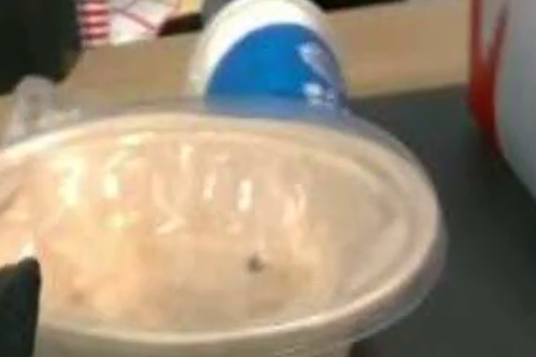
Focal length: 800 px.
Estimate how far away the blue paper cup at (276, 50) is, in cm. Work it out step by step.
Actual size ≈ 7.3 cm
Endpoints: (197, 47), (333, 53)
Size in pixels = √((333 − 197)² + (53 − 47)²) = 136 px
Distance from the camera = focal length × actual size / size in pixels = 800 × 7.3 / 136 = 42.9 cm
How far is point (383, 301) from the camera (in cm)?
22.9
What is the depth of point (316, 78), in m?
0.393
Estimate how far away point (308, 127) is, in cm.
33.0
